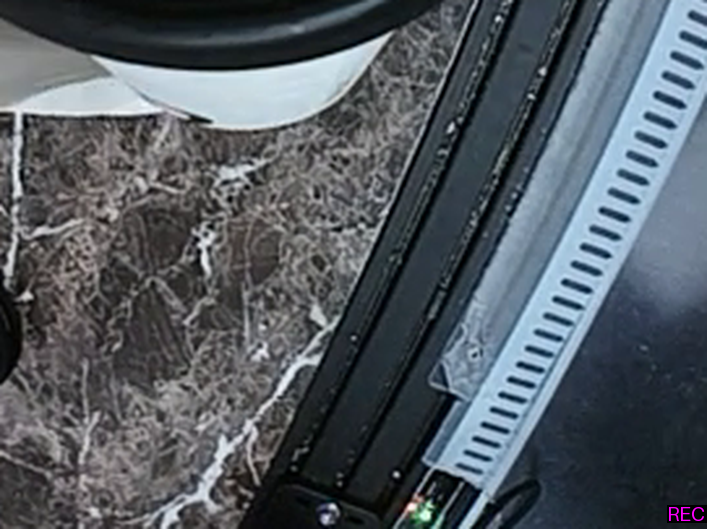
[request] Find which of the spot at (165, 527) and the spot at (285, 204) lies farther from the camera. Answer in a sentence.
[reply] Comparing how far the spot at (165, 527) and the spot at (285, 204) are from the camera, the farther is the spot at (165, 527).
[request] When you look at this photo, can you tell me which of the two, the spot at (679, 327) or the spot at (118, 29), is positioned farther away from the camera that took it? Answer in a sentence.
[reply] Between the spot at (679, 327) and the spot at (118, 29), the object deeper in the scene is the spot at (679, 327).
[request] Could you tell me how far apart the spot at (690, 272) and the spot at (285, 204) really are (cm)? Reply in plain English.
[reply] Straight-line distance, the spot at (690, 272) to the spot at (285, 204): 22.3 cm.
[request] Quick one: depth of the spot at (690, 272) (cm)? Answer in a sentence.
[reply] The spot at (690, 272) appears at a camera distance of 46.8 cm.
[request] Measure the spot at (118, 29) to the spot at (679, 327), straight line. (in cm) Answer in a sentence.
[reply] The estimated distance from the spot at (679, 327) to the spot at (118, 29) is 45.2 cm.
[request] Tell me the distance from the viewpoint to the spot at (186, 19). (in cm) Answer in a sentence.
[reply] The camera sees the spot at (186, 19) at a depth of 8.4 cm.
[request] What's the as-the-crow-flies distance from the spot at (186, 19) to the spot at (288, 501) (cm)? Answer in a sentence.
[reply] Measured point to point, the spot at (186, 19) and the spot at (288, 501) are 48.7 cm apart.
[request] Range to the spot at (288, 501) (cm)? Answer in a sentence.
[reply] The distance between the camera and the spot at (288, 501) comes out to 54.0 cm.
